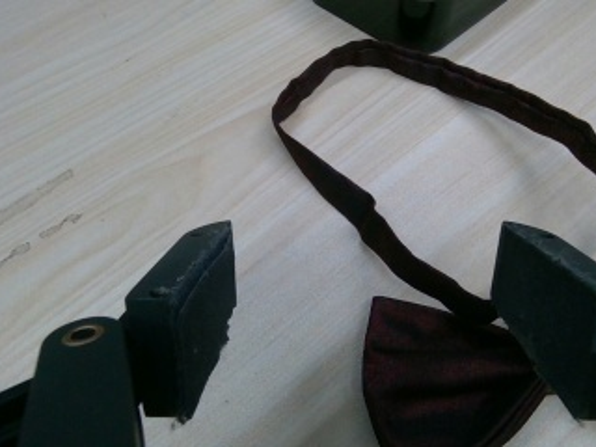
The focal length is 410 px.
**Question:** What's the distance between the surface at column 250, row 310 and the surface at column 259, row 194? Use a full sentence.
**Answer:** A string stretched from the surface at column 250, row 310 to the surface at column 259, row 194 would measure 5.1 cm.

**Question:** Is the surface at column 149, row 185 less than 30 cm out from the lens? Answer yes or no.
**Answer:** Yes.

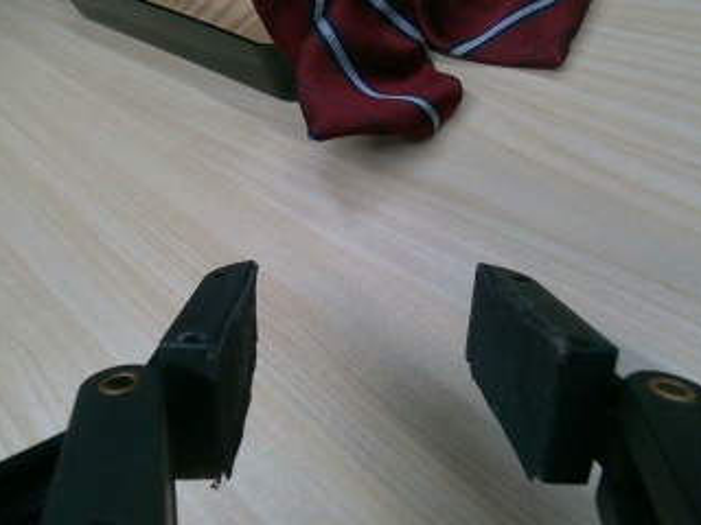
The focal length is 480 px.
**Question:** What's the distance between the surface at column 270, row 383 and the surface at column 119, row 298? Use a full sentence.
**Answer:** A string stretched from the surface at column 270, row 383 to the surface at column 119, row 298 would measure 7.3 cm.

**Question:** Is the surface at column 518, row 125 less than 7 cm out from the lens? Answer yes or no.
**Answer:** No.

